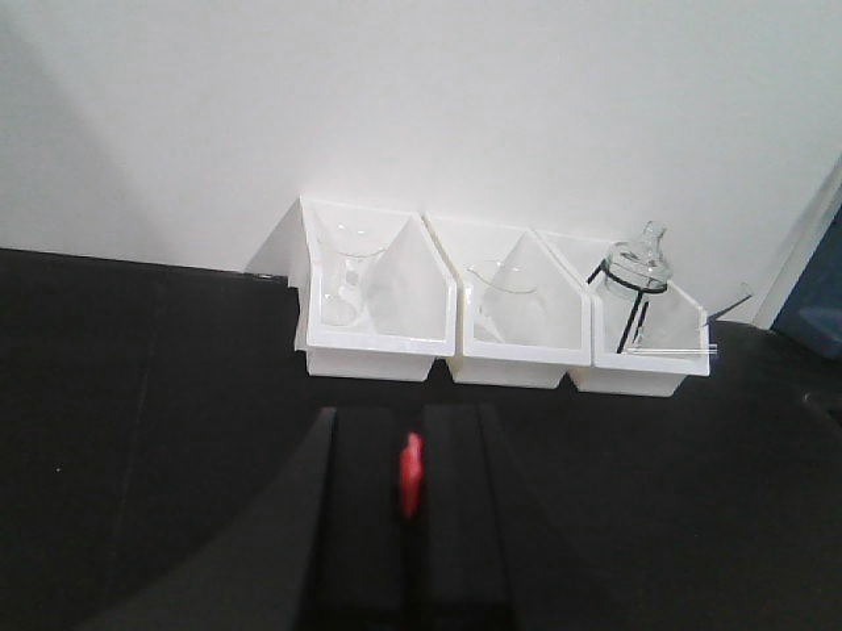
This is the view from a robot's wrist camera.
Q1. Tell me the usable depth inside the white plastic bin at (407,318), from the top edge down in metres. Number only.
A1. 0.11

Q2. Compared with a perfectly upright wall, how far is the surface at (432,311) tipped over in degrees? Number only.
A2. 10

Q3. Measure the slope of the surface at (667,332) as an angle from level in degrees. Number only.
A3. 81

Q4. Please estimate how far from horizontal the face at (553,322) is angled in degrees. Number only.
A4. 72

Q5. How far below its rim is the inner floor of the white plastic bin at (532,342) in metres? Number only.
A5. 0.10

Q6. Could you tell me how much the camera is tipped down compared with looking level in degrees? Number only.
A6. 30

